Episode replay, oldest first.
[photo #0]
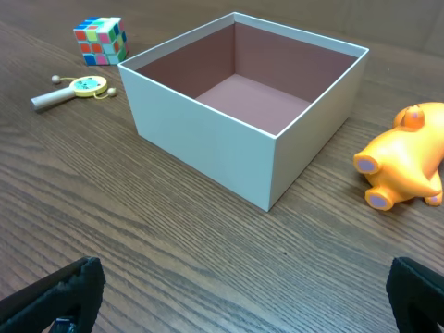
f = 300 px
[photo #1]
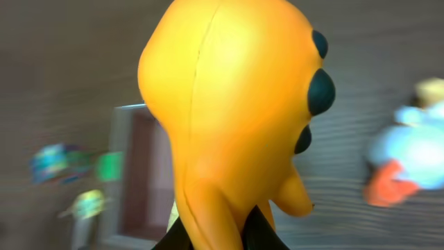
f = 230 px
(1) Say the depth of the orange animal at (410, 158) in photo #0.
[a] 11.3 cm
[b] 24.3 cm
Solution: [b] 24.3 cm
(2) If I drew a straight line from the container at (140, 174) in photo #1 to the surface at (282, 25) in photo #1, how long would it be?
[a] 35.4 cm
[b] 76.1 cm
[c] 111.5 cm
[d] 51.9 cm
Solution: [a] 35.4 cm
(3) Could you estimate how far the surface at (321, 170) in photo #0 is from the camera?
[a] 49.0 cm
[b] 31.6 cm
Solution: [b] 31.6 cm
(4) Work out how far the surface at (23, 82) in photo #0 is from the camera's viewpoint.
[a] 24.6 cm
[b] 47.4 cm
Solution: [b] 47.4 cm
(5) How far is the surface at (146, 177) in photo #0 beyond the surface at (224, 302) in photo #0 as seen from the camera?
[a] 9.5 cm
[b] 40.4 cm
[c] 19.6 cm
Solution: [a] 9.5 cm
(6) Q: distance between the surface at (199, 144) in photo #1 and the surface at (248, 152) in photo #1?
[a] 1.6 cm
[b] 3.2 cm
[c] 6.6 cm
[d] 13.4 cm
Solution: [a] 1.6 cm
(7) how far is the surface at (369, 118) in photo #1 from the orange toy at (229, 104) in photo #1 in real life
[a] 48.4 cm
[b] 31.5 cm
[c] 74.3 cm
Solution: [b] 31.5 cm
